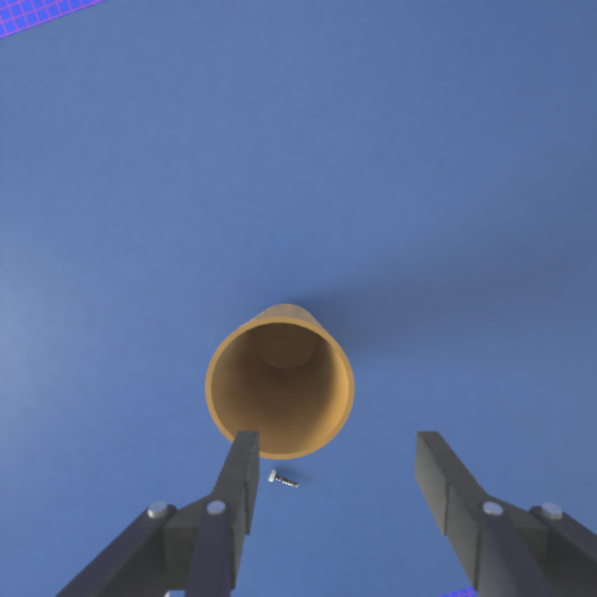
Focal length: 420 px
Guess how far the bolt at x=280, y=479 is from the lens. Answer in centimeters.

approximately 33.9 cm

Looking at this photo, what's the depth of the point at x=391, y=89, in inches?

approximately 11.9 in

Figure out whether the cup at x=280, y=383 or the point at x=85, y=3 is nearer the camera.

the cup at x=280, y=383

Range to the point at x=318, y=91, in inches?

approximately 11.9 in

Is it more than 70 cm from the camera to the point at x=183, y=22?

no

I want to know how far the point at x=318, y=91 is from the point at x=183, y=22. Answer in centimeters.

approximately 10.5 cm

